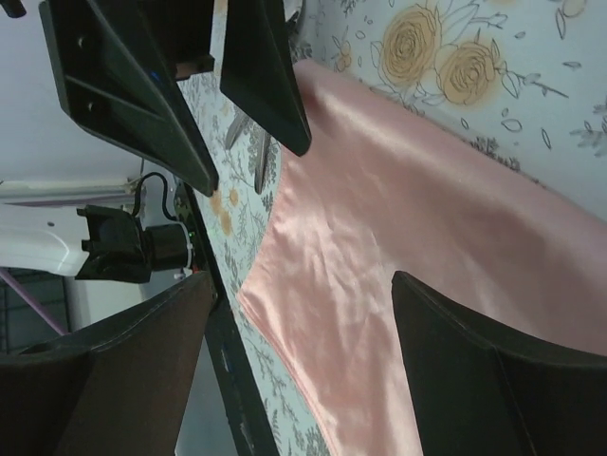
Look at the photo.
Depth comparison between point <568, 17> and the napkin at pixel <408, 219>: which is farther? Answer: napkin at pixel <408, 219>
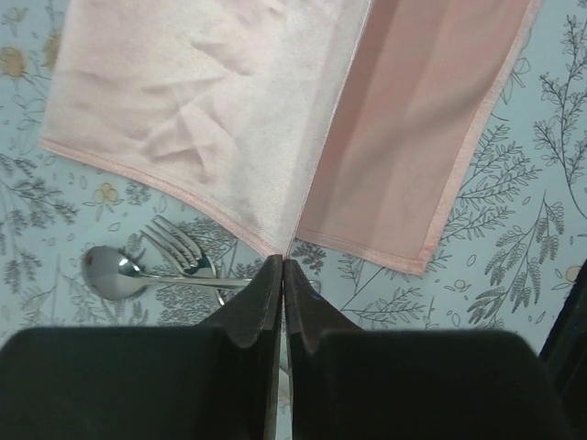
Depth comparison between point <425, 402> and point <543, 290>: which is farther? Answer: point <543, 290>
